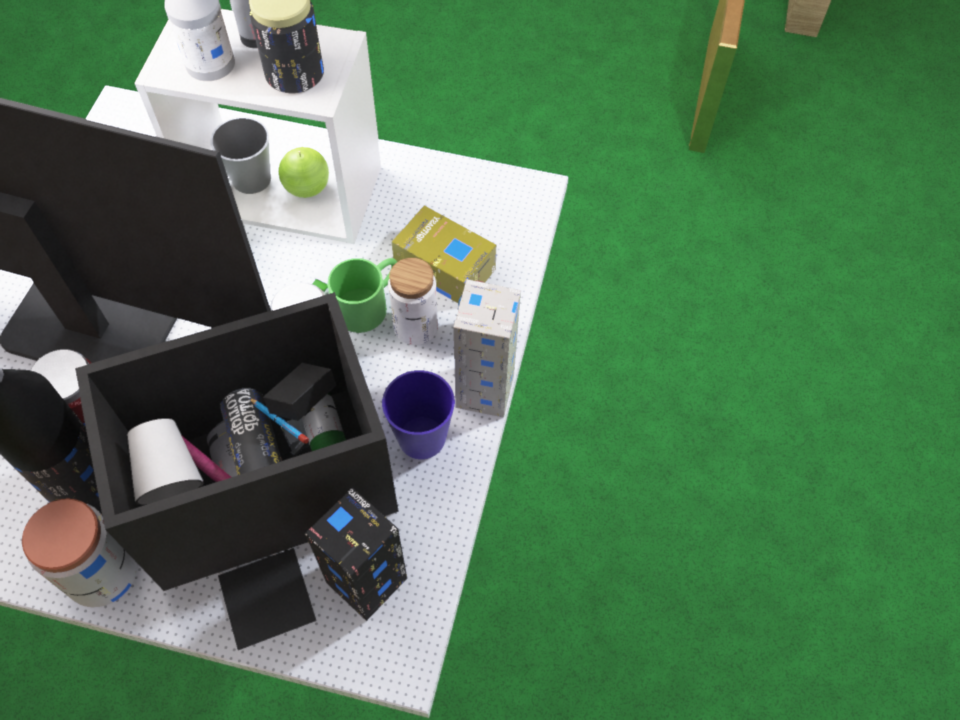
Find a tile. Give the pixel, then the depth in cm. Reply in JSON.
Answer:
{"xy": [266, 598], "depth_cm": 118.3}

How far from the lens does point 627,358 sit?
2.357 meters

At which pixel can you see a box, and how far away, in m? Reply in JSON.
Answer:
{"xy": [485, 347], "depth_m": 1.158}

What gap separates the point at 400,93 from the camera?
277.8 centimetres

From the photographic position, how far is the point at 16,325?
1.361 metres

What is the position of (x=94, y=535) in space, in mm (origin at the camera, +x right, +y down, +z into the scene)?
(-423, 193, 1074)

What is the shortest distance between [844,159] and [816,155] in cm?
7.6

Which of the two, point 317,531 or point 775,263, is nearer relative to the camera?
point 317,531

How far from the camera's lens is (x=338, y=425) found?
47.86 inches

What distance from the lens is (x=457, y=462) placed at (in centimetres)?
127.6

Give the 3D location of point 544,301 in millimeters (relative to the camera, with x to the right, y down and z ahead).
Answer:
(161, -146, 2436)

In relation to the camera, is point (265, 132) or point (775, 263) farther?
point (775, 263)

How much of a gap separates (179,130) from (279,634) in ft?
2.307

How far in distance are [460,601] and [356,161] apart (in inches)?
41.61

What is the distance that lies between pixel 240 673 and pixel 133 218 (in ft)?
3.920

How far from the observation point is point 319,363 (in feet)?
4.071

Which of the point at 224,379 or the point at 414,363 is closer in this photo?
the point at 224,379

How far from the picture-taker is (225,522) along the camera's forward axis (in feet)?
3.564

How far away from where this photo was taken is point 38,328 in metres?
1.359
